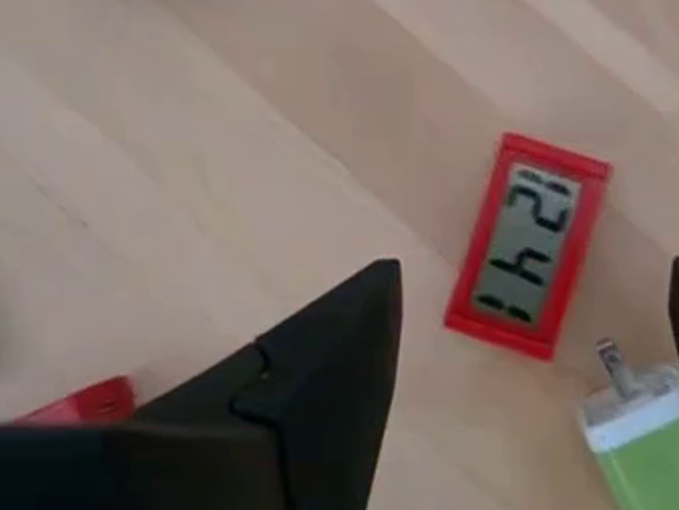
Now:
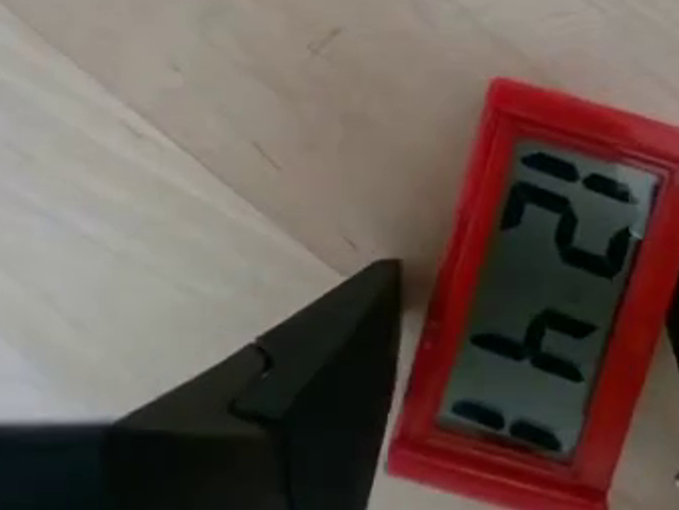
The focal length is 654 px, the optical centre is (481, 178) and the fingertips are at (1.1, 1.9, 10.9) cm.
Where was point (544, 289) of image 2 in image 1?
[525, 237]
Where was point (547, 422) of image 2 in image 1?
[525, 307]
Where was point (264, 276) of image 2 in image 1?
[374, 231]
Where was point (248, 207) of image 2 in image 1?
[369, 195]
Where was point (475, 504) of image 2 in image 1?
[488, 345]
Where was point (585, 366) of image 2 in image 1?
[545, 278]
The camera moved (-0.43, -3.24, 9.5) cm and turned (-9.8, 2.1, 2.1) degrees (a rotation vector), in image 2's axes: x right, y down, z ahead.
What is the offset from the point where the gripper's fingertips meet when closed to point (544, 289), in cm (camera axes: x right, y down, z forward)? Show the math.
Match in image 1: (525, 237)
Lens distortion: small
With the camera's turn undone = (525, 237) rotated by (9.8, -2.1, -2.1) degrees = (501, 124)
Parallax in y = 124 - 289 = -165 px
Pixels from centre = 124 - 178 = -54 px
Depth = (focal length * move down - pixels from centre * move ahead) / parallax = (654 * (-3.24) - (-54) * 9.5) / (-165) = (-2118.96 - (-513)) / (-165) = -1605.96 / (-165) = 9.7 cm
Right of the camera = (x - centre x) * depth / focal length = (544 - 481) * 9.7 / 654 = 0.9 cm
Down from the camera = (y - centre y) * depth / focal length = (289 - 178) * 9.7 / 654 = 1.6 cm
Offset = (right, down, depth) - fingertips = (0.9, 1.6, 9.7) - (1.1, 1.9, 10.9) = (-0.2, -0.3, -1.2) cm
If I closed now, would that point be between the fingertips? yes
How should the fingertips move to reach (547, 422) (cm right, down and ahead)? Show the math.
Match in image 1: (525, 307)
Lens distortion: small
With the camera's turn undone = (525, 307) rotated by (9.8, -2.1, -2.1) degrees = (503, 192)
Parallax in y = 192 - 422 = -230 px
Pixels from centre = 192 - 178 = 14 px
Depth = (focal length * move down - pixels from centre * move ahead) / parallax = (654 * (-3.24) - 14 * 9.5) / (-230) = (-2118.96 - 133) / (-230) = -2251.96 / (-230) = 9.8 cm
Right of the camera = (x - centre x) * depth / focal length = (547 - 481) * 9.8 / 654 = 1.0 cm
Down from the camera = (y - centre y) * depth / focal length = (422 - 178) * 9.8 / 654 = 3.7 cm
Offset = (right, down, depth) - fingertips = (1.0, 3.7, 9.8) - (1.1, 1.9, 10.9) = (-0.1, 1.8, -1.1) cm
If I closed now, would that point be between the fingertips? maybe
